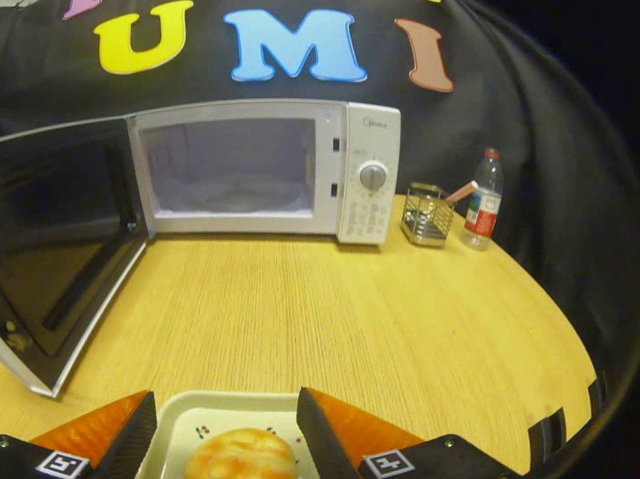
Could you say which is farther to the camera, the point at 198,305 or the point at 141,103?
the point at 141,103

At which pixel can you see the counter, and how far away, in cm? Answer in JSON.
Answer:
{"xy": [364, 323], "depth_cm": 30.4}

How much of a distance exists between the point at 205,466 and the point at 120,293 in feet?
0.936

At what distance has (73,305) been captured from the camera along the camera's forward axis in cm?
19.4

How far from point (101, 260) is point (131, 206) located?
0.129 m

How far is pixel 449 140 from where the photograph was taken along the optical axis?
2.334 feet

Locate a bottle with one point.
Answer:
[481,200]

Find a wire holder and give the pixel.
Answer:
(426, 214)

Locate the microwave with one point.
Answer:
(266,169)

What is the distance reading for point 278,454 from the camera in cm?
12.8

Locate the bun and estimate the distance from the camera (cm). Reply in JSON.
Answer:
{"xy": [241, 471], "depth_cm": 10.9}

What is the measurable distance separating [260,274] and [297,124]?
25.7 cm

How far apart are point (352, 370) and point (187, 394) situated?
15.0 centimetres

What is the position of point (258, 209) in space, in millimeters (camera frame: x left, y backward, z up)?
(97, -463, 58)

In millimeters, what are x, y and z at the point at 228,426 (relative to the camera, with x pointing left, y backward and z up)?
(60, -171, -165)

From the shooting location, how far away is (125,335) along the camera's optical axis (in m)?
0.241

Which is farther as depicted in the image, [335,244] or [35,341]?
[335,244]

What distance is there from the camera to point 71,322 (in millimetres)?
185

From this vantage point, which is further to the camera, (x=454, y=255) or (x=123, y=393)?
(x=454, y=255)

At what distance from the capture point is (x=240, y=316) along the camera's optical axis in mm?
292

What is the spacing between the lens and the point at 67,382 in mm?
165

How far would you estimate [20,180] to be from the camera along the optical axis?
0.130 meters
